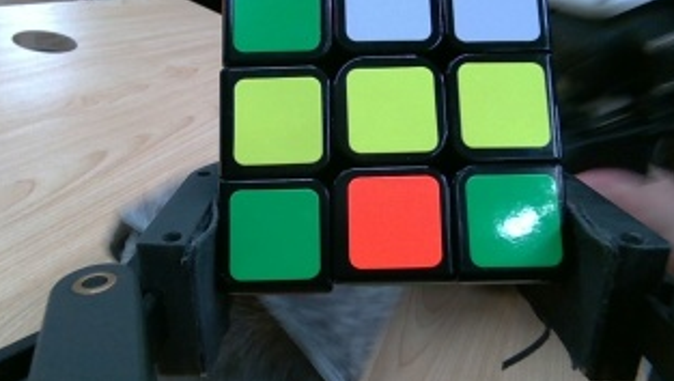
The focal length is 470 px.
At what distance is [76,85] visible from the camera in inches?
14.04

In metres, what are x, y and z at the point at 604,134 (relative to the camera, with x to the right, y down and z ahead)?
(0.114, -0.024, 0.200)

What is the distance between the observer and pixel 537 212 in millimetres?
71

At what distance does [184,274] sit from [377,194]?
33 millimetres

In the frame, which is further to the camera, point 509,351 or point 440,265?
point 509,351

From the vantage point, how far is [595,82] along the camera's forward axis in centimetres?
20.6

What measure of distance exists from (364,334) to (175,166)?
6.57 inches

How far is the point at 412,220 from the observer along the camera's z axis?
0.234ft

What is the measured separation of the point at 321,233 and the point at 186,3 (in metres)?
0.613

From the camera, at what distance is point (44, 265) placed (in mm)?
215

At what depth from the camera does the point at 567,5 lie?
0.684 ft

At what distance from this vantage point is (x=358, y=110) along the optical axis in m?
0.074

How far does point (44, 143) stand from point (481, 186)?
301 mm

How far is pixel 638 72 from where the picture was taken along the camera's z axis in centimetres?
19.6

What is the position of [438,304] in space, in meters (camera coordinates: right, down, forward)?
(0.059, 0.066, 0.274)

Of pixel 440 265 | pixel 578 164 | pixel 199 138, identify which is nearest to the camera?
pixel 440 265

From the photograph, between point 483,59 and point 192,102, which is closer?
point 483,59

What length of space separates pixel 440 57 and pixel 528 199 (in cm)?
2.6

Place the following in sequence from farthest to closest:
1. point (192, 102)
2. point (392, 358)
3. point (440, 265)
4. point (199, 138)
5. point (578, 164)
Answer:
point (192, 102) > point (199, 138) > point (392, 358) > point (578, 164) > point (440, 265)

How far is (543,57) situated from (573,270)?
3.3cm

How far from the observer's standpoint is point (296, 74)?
0.077m

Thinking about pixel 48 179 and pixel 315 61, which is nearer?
pixel 315 61

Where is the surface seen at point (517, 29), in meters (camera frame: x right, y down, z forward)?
(0.028, -0.025, 0.073)
